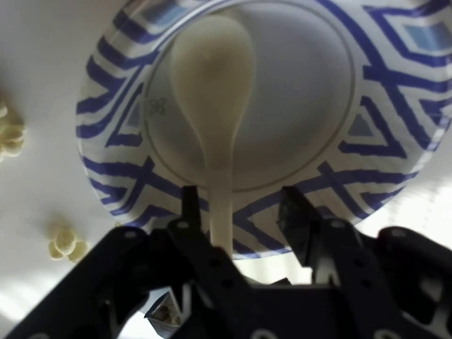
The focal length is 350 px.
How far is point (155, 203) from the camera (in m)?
0.169
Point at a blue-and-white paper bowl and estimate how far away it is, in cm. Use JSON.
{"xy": [385, 150], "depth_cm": 15.7}
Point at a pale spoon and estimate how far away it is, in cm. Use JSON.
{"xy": [213, 70], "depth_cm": 14.5}
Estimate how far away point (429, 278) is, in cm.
10.5
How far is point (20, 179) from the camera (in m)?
0.184
